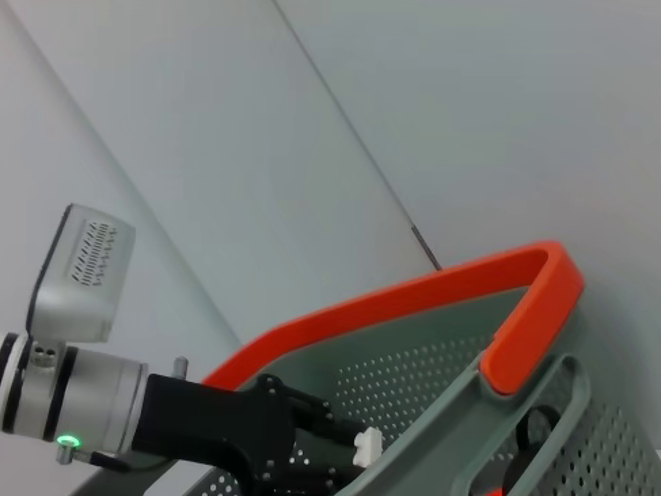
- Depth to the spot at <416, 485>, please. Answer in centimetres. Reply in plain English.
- It's about 35.4 centimeters away.
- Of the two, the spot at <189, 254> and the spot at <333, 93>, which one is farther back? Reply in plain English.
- The spot at <189, 254> is further away.
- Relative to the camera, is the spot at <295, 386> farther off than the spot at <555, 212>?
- yes
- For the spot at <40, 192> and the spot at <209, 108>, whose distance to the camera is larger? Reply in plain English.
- The more distant is the spot at <40, 192>.
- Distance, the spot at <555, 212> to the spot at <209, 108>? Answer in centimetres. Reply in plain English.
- Somewhere around 33.3 centimeters.
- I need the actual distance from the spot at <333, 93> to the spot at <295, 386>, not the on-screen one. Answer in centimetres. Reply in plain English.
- They're about 24.2 centimeters apart.
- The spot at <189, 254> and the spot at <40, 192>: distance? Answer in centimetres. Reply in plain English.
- Roughly 16.6 centimeters.
